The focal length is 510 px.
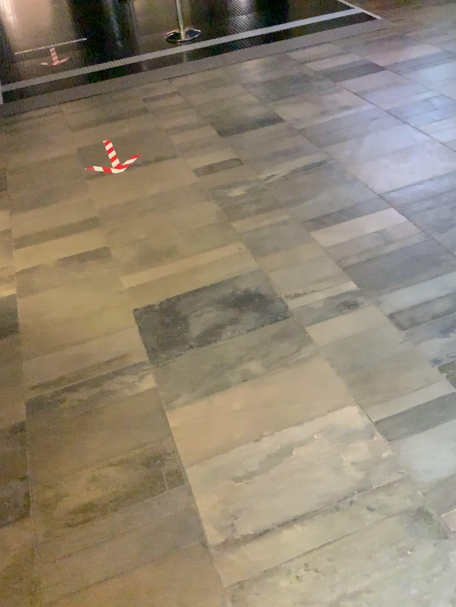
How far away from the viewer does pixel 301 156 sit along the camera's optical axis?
9.83 feet

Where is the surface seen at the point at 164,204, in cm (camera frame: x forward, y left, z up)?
(275, 34, 51)

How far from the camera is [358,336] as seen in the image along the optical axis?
1.88 meters

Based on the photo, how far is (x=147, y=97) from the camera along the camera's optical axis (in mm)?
4059

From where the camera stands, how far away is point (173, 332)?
2.01 metres

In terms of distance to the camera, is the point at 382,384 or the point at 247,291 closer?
the point at 382,384

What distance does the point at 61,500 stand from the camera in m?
1.51

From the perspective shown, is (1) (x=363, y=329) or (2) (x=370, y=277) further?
(2) (x=370, y=277)

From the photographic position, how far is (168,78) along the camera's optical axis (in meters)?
4.32

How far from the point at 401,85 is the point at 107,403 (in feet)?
10.3

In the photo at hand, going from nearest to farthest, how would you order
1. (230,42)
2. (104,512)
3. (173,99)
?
(104,512) < (173,99) < (230,42)

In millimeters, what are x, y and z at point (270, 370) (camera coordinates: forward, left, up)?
(1806, -157, -261)

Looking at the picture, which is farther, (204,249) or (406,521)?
(204,249)

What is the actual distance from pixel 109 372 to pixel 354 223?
1.35m

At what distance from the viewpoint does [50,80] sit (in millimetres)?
4512

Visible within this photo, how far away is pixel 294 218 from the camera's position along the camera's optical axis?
99.0 inches

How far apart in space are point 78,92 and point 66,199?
186 cm

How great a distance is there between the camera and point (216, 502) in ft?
4.77

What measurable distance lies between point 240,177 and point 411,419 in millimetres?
1754

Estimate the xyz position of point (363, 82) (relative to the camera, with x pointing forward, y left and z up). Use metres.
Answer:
(3.77, -1.02, 1.60)

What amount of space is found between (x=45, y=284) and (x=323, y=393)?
1379 millimetres

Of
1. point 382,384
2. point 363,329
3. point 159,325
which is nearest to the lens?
point 382,384

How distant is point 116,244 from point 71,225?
35 cm
